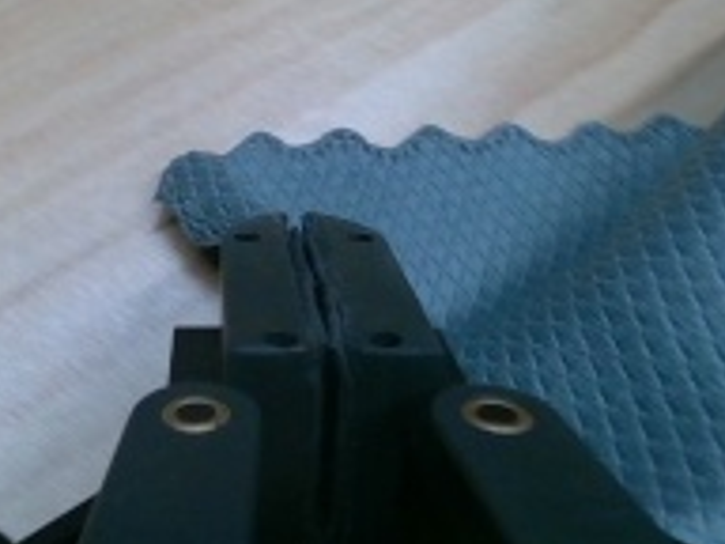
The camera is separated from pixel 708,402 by 9.3 centimeters.
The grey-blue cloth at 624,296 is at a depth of 9.9 centimeters.
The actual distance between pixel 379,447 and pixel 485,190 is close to 4.8 centimeters.
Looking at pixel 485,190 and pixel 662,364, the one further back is pixel 485,190.
